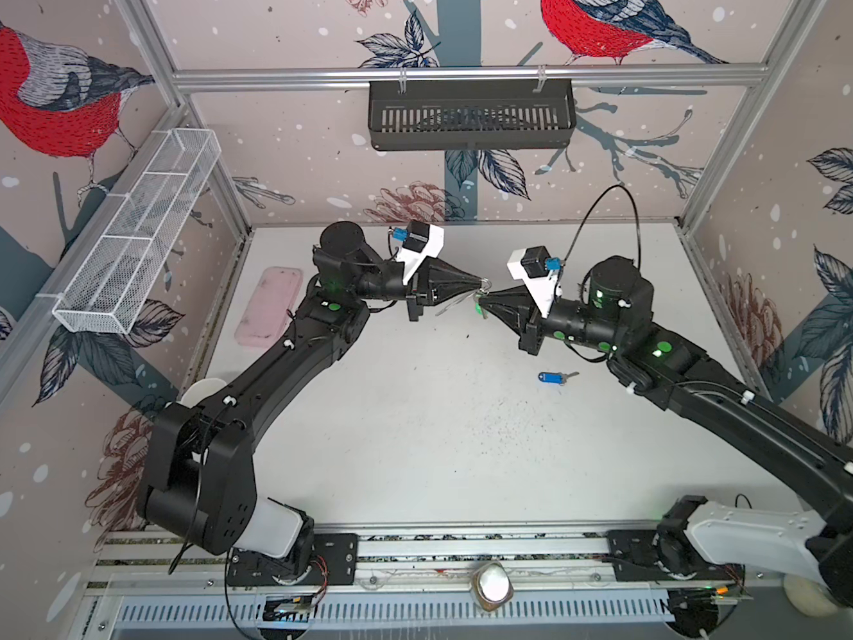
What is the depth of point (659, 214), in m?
1.282
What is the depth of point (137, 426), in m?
0.871
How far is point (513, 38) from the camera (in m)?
0.941
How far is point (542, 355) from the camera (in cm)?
65.0
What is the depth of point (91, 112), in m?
0.782
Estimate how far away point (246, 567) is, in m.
0.738
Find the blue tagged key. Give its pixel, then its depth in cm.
(558, 379), 95.0 cm
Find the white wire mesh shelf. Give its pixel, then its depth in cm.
(141, 234), 80.4 cm
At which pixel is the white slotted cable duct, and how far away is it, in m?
(594, 610), 0.703 m
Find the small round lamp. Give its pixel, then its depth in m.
(492, 586), 0.629 m
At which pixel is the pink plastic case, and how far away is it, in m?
(267, 311), 1.070 m
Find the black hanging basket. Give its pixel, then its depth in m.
(475, 115), 1.088 m
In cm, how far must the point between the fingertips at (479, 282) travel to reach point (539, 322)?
10.7
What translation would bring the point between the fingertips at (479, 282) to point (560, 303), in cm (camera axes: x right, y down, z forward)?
10.6, 2.7, -4.4
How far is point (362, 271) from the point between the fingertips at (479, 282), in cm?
16.6
